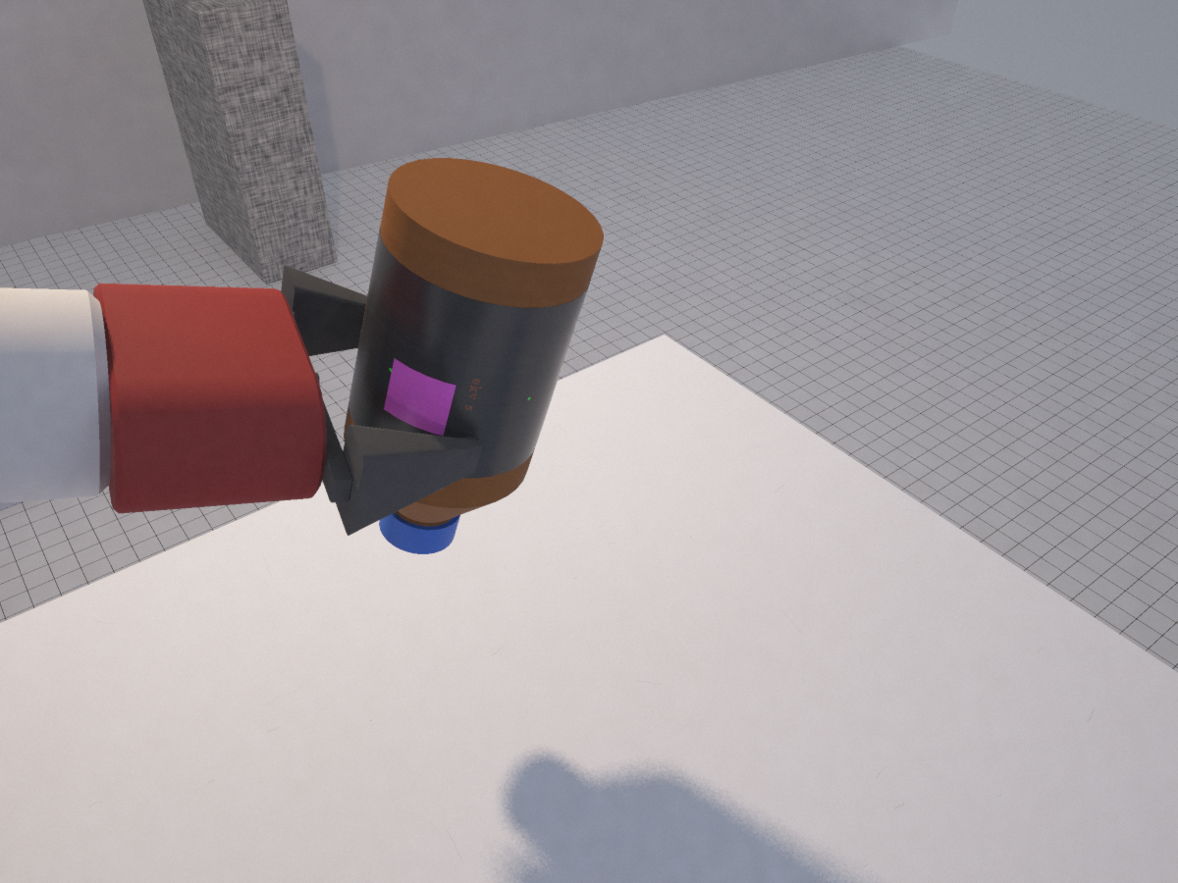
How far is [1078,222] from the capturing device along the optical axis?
2.838 metres

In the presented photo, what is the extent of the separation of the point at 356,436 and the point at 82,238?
9.705 feet

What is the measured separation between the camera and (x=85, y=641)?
0.440 meters

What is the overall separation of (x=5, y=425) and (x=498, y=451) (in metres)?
0.140

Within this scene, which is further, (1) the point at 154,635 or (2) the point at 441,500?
(1) the point at 154,635

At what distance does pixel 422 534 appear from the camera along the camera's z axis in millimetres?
356

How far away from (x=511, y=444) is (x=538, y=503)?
7.68 inches

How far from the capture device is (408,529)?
355 mm

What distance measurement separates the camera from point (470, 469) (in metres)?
0.306

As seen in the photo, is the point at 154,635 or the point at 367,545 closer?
the point at 154,635

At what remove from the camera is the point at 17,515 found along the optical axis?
1.873 meters

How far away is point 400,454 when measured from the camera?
0.277 meters

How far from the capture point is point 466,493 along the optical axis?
0.323 m

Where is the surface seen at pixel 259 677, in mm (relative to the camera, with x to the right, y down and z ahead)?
(-147, 105, 423)

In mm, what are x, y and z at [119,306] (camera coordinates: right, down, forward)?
(-138, -40, 279)

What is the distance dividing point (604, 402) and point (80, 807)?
34.0cm

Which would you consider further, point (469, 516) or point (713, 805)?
point (469, 516)
